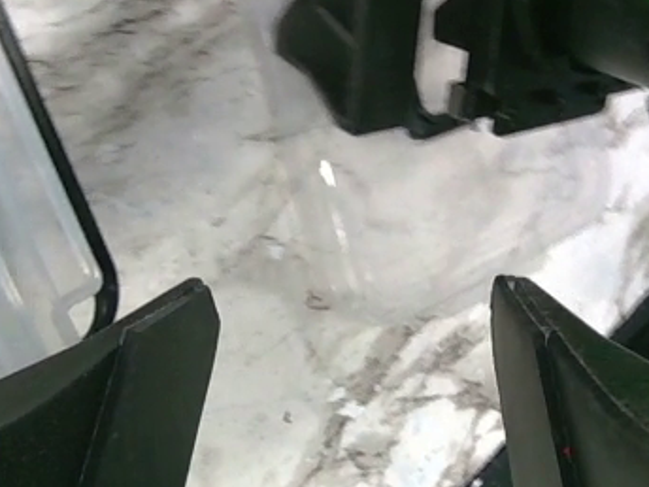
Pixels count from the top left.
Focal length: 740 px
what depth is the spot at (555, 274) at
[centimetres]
38.0 cm
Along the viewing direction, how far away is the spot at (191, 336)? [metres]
0.135 m
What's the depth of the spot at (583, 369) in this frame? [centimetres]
9.3 cm
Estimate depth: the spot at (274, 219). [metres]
0.292 m
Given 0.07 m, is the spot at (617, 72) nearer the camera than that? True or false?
false
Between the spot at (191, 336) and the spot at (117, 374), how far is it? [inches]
1.4 in
